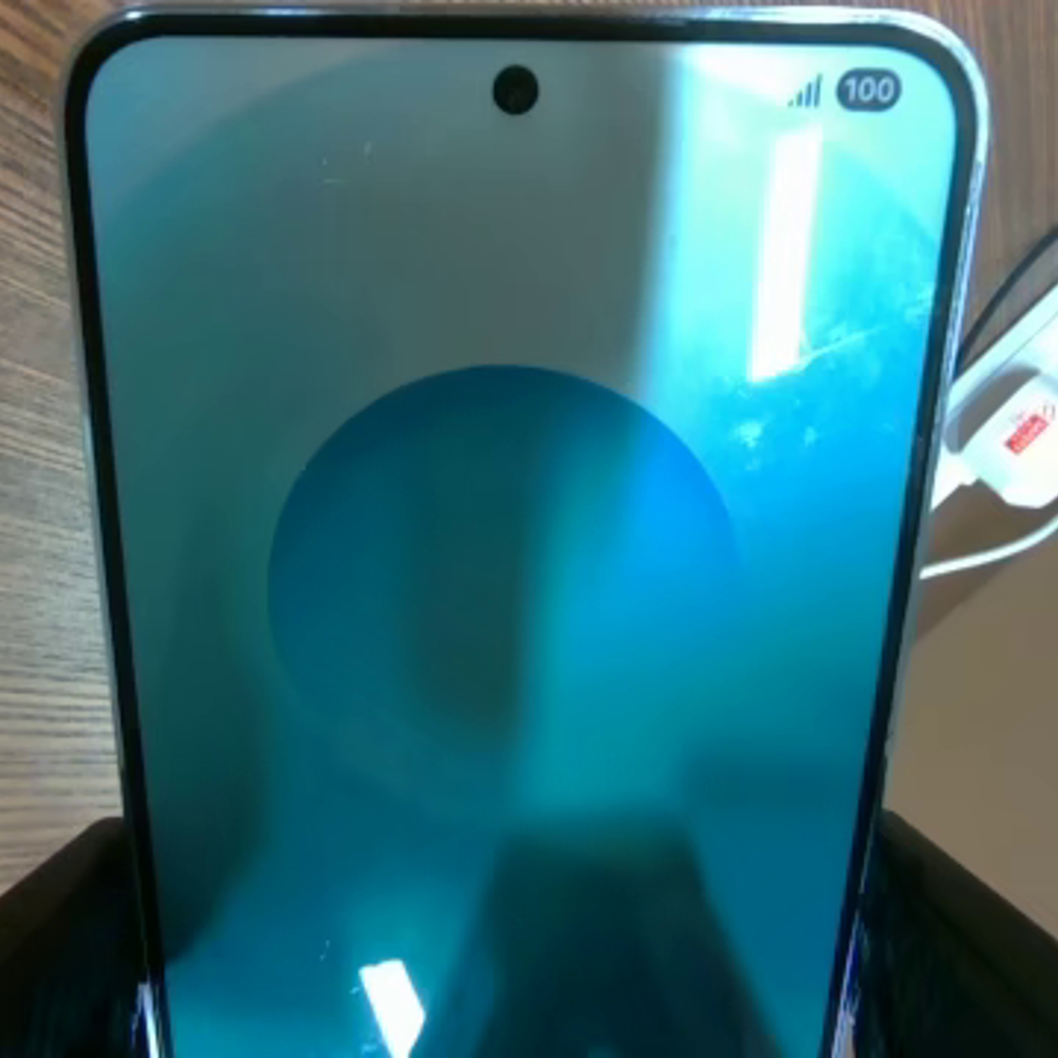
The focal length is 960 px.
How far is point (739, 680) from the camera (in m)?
0.083
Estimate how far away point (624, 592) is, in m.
0.081
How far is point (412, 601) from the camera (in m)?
0.083
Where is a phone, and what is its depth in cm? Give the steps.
Location: (524, 263)
Endpoints: (98, 534), (918, 534)
Size in pixels = 918 - 98 = 820 px
True size: about 6.9 cm
Distance = focal length * true size / size in pixels = 960 * 6.9 / 820 = 8.1 cm
